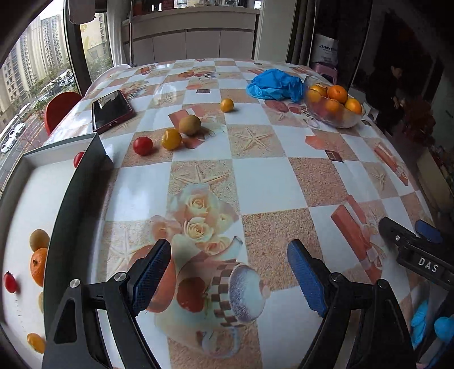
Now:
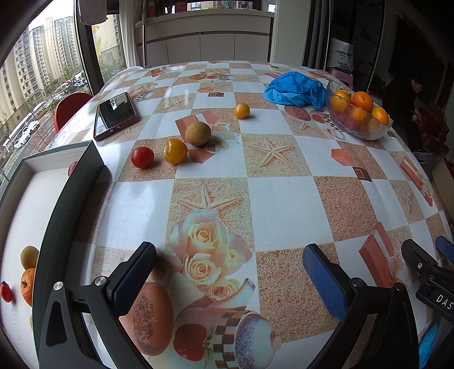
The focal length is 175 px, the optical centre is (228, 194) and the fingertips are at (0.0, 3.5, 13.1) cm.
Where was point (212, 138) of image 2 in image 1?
[201, 129]
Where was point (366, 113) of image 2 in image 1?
[339, 104]
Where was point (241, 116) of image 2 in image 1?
[226, 109]
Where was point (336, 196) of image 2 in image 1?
[309, 172]
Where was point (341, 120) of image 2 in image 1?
[316, 111]
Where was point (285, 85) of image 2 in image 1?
[266, 81]
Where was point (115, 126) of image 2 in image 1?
[112, 121]
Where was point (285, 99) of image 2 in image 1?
[265, 94]
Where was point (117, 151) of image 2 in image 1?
[117, 143]
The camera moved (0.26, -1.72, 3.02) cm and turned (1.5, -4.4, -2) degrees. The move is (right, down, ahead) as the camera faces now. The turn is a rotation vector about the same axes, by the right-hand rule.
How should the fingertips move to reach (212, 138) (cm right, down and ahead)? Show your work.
In image 1: (201, 129)
Lens distortion: small
Corrected for the turn = (201, 129) rotated by (-1.5, 4.4, 2) degrees = (217, 134)
Disparity in x = 217 - 212 = 5 px, too small to triangulate
Depth by eye ≈ 18.2 cm
Right of the camera ≈ -1.8 cm
Down from the camera ≈ -6.0 cm
From the fingertips = (right, down, depth) - fingertips = (-1.8, -6.0, 18.2) - (0.0, 3.5, 13.1) = (-1.8, -9.5, 5.1) cm
Between the fingers? no
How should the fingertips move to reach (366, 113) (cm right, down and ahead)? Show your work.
In image 1: (339, 104)
Lens distortion: too large to triangulate
Depth by eye ≈ 15.8 cm
Right of the camera ≈ 18.1 cm
Down from the camera ≈ -10.6 cm
From the fingertips = (right, down, depth) - fingertips = (18.1, -10.6, 15.8) - (0.0, 3.5, 13.1) = (18.1, -14.1, 2.7) cm
Between the fingers? no
